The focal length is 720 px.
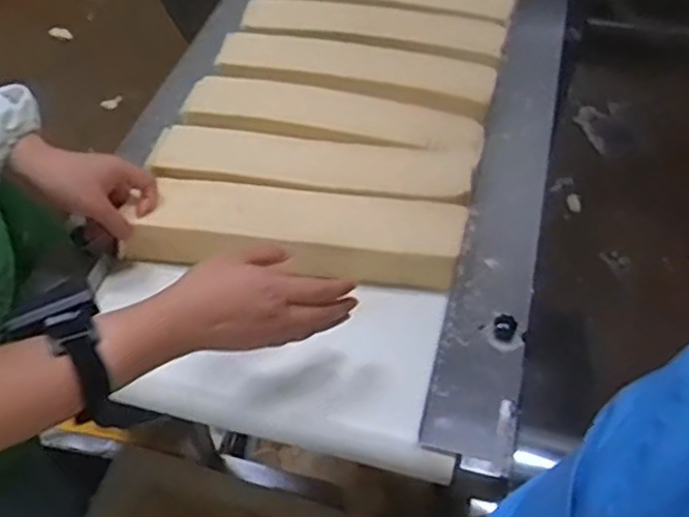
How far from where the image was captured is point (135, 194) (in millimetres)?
787

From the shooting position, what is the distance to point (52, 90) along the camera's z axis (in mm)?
2512

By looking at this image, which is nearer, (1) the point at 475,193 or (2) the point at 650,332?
(1) the point at 475,193

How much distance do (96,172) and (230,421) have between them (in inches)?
11.23

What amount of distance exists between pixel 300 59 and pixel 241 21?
0.13 m

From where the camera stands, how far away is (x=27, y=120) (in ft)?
2.31

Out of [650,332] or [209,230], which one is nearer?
[209,230]

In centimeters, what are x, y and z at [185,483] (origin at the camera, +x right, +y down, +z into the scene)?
(-25.4, 35.9, 114.9)

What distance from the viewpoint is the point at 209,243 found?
0.78 metres

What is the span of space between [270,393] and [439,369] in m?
0.17

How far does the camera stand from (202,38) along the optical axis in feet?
3.42

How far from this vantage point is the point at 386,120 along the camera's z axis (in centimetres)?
92.6

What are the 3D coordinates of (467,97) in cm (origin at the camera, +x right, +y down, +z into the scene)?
(16.1, -21.1, 93.9)

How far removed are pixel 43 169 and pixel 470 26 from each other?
2.081ft

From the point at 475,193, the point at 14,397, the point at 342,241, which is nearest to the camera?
the point at 14,397

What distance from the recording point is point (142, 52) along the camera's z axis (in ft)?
8.20

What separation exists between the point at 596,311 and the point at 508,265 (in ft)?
4.40

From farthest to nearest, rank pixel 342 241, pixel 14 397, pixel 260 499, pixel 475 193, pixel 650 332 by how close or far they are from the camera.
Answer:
pixel 650 332
pixel 260 499
pixel 475 193
pixel 342 241
pixel 14 397

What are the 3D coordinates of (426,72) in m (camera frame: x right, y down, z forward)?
(0.110, -0.249, 0.965)

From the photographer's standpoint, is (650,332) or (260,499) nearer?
(260,499)

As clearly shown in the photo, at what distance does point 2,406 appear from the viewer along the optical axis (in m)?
0.51

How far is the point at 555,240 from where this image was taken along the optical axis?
2.02m

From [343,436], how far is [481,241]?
0.28 metres
